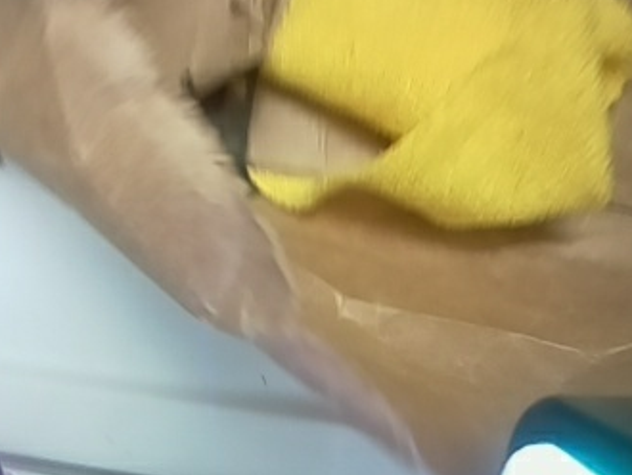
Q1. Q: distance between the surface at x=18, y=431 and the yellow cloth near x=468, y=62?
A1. Around 0.174m, point to point.

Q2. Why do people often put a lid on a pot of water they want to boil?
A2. To trap heat so it boils faster

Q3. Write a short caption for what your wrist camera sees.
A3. Yellow cloth on crinkled brown paper

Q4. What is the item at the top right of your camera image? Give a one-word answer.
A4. Cloth

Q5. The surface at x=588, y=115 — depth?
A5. The surface at x=588, y=115 sits about 0.158m away.

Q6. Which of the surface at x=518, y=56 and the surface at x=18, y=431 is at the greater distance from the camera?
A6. The surface at x=18, y=431, by depth.

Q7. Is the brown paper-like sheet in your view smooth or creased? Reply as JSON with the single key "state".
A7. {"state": "creased"}

